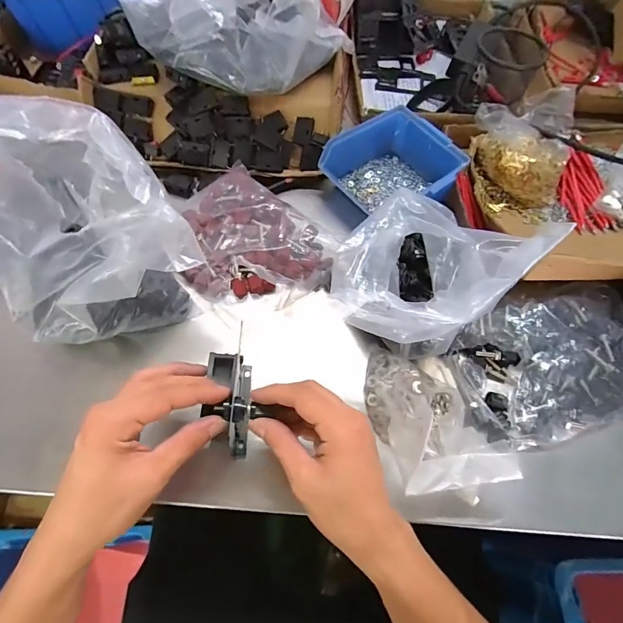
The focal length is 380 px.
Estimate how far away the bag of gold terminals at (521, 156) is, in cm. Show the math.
Edges: (546, 91), (546, 211)
Actual span: about 14.9 cm
Span in the image = 211 - 91 = 120 px
Distance = focal length * actual span / span in the image = 380 * 14.9 / 120 = 47.2 cm
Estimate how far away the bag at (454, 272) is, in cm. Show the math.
Edges: (330, 292), (572, 225)
Actual span: about 22.9 cm
Span in the image = sqrt((572 - 330)^2 + (292 - 225)^2) = 251 px
Distance = focal length * actual span / span in the image = 380 * 22.9 / 251 = 34.7 cm
